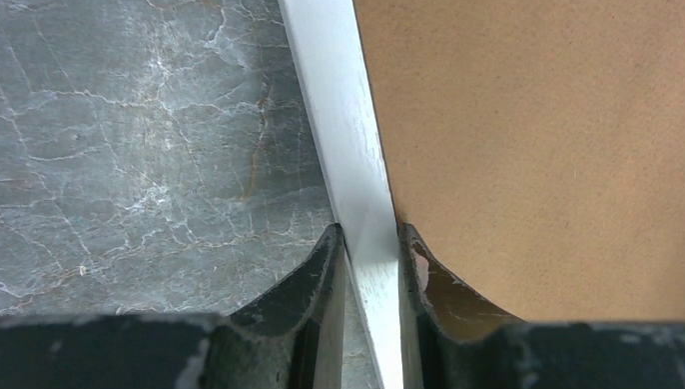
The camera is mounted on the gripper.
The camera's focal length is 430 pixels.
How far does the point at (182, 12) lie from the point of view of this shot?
Looks like 5.1 in.
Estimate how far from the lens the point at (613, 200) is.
Estimated at 6.5 in.
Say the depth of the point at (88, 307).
About 6.3 in from the camera.
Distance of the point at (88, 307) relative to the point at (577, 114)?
It comes to 7.4 in.
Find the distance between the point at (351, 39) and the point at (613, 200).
I get 4.9 in.
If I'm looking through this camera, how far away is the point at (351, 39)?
4.8 in, roughly.
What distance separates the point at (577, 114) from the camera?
I'd say 5.8 in.
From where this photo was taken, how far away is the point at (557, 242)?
6.7 in, roughly.
